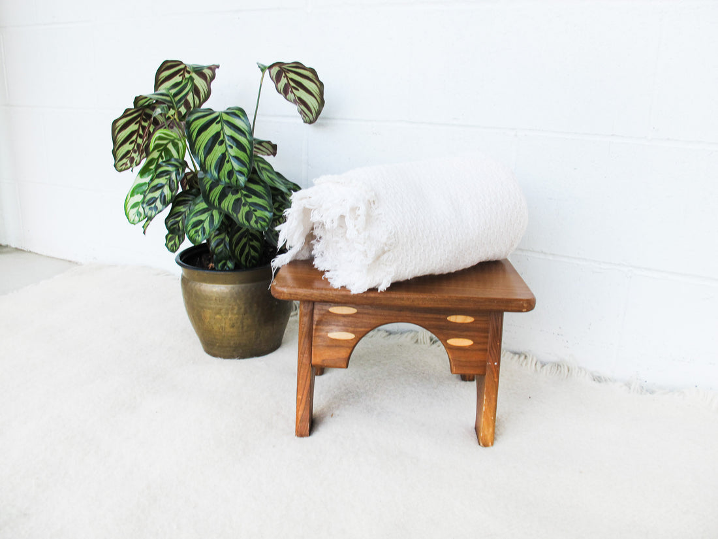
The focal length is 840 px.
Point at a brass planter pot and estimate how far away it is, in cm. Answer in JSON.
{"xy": [232, 309], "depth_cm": 131.6}
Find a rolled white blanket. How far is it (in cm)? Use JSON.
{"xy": [404, 221], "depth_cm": 105.5}
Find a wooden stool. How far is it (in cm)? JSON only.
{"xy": [411, 303], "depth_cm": 107.2}
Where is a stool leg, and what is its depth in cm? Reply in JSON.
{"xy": [489, 383], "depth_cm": 112.2}
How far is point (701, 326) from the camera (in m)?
1.275
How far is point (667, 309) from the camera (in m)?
1.292
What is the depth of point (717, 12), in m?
1.170
